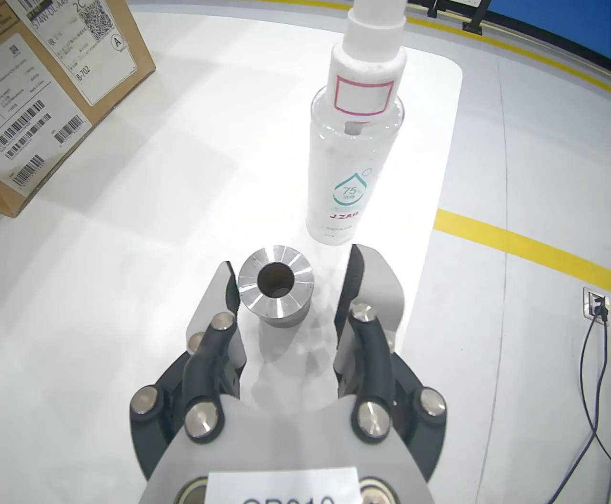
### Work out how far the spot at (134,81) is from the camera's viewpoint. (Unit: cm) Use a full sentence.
Along the camera's viewing axis, the spot at (134,81) is 25 centimeters out.

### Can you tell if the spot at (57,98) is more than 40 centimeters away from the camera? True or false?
False

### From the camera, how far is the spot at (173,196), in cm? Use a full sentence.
Relative to the camera, the spot at (173,196) sits at a depth of 20 centimeters.

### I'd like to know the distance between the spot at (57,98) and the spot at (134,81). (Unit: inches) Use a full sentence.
Measured point to point, the spot at (57,98) and the spot at (134,81) are 3 inches apart.

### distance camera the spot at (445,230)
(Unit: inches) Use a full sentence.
The camera sees the spot at (445,230) at a depth of 34 inches.

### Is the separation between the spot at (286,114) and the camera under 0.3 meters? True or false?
True

